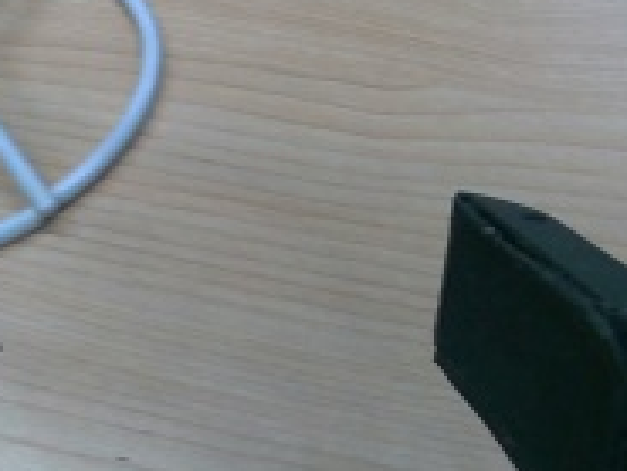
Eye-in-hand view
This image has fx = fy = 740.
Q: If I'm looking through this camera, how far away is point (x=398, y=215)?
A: 18 centimeters
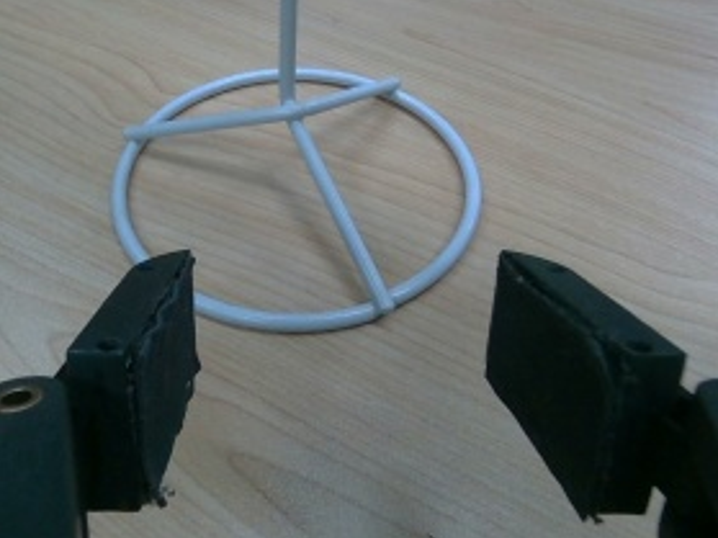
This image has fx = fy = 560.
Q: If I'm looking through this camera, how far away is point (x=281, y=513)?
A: 14 centimeters
